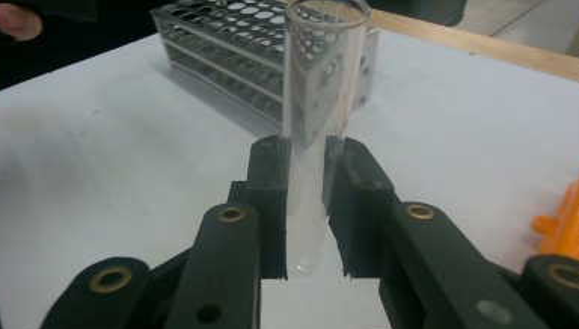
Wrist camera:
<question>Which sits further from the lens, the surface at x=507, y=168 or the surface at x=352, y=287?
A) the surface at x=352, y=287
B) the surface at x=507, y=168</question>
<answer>B)</answer>
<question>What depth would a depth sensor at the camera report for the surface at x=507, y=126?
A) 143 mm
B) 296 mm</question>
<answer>B)</answer>
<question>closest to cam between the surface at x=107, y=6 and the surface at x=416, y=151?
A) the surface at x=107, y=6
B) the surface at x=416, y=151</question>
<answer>B)</answer>
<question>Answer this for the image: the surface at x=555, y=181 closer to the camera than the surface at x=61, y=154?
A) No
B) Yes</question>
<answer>B)</answer>
